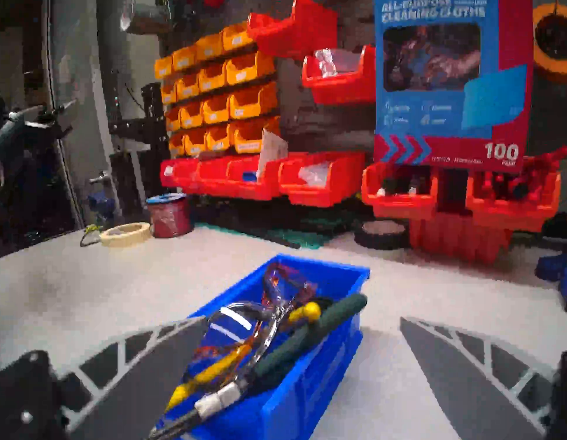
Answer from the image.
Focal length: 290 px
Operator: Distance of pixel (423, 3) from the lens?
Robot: It's 11.1 in away.
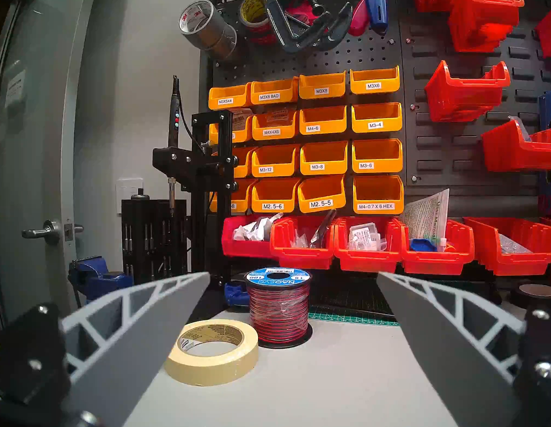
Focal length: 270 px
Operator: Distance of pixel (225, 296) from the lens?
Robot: It's 18.1 in away.
